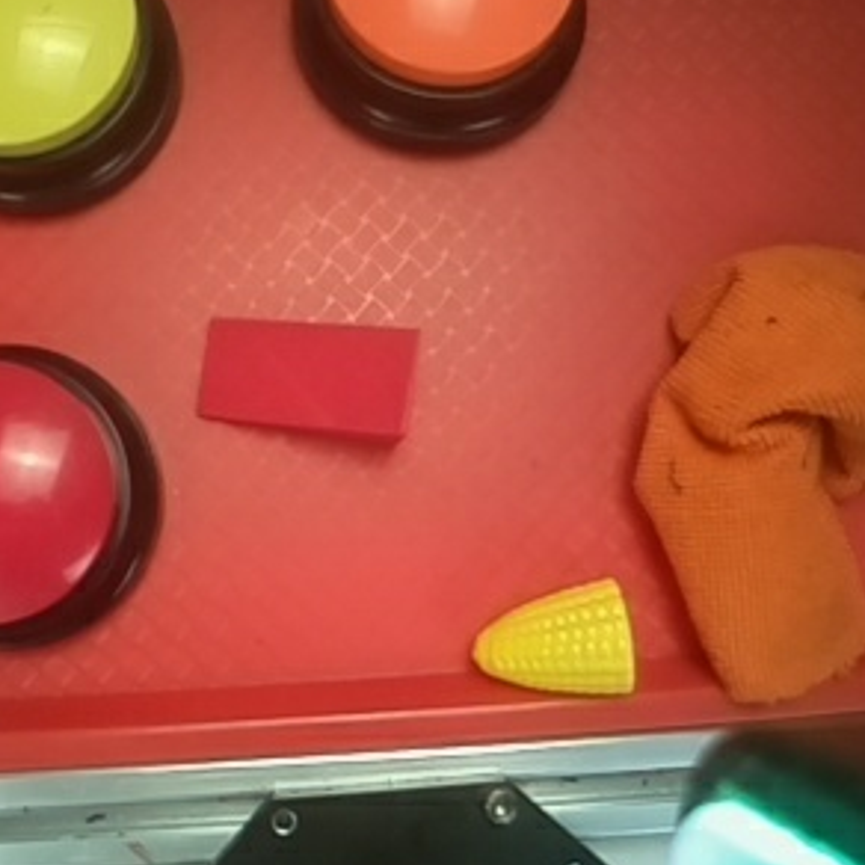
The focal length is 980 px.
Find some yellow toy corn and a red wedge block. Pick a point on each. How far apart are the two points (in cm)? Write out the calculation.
Yellow toy corn: pixel (564, 644), depth ≈ 27.7 cm
Red wedge block: pixel (309, 374), depth ≈ 28.6 cm
Difference across the image ≈ 10.6 cm
Depth difference = 28.6 - 27.7 = 0.9 cm
Distance = sqrt(difference across the image^2 + depth difference^2) = sqrt(10.6^2 + 0.9^2) = 10.6 cm
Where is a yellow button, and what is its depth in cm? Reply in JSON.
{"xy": [16, 34], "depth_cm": 26.3}
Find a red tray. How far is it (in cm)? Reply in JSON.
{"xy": [315, 673], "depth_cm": 28.8}
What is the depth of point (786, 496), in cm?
26.9
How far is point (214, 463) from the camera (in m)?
0.29
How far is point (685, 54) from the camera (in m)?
0.29
